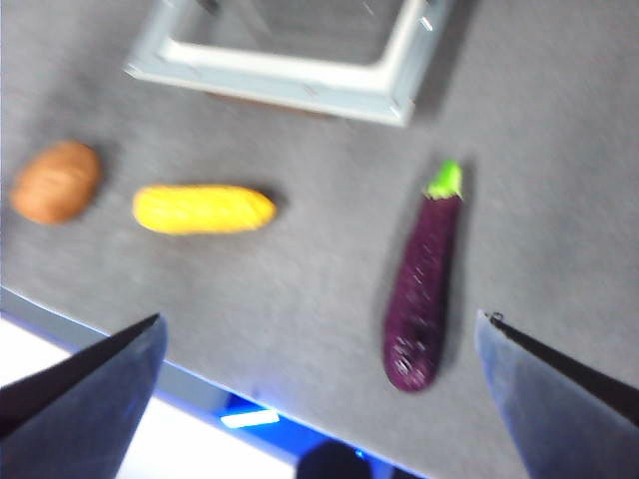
[request] Suppose a toy car drives from the yellow corn cob straight to the photo's left side. Does it have to cross the middle of the photo?
[reply] No
[request] Would cropping away the right half of this picture keep the yellow corn cob in view?
[reply] Yes
